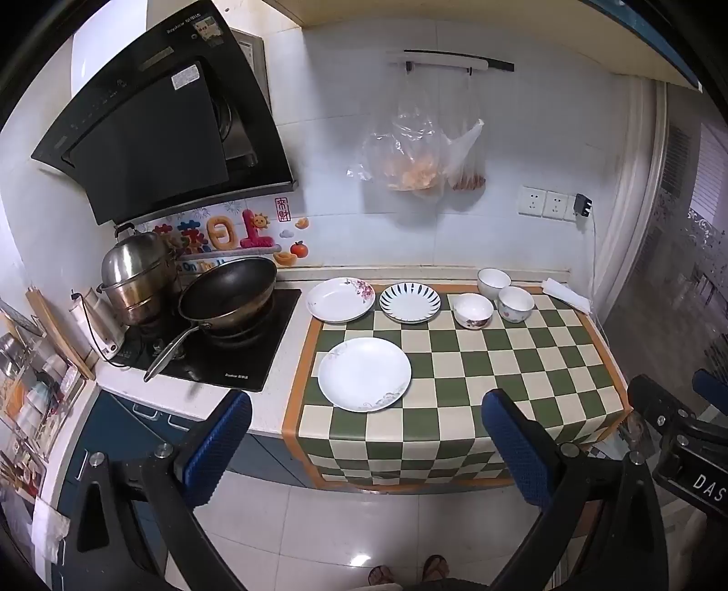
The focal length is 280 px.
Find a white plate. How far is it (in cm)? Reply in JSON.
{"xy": [364, 373], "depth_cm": 64.6}
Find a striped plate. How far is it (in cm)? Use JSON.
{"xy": [410, 303], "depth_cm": 82.8}
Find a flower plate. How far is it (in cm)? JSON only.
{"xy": [340, 300], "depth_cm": 85.9}
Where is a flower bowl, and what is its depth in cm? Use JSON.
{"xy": [473, 309], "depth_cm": 74.4}
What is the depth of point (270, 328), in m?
0.78
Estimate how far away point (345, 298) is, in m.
0.87
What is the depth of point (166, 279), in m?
0.72
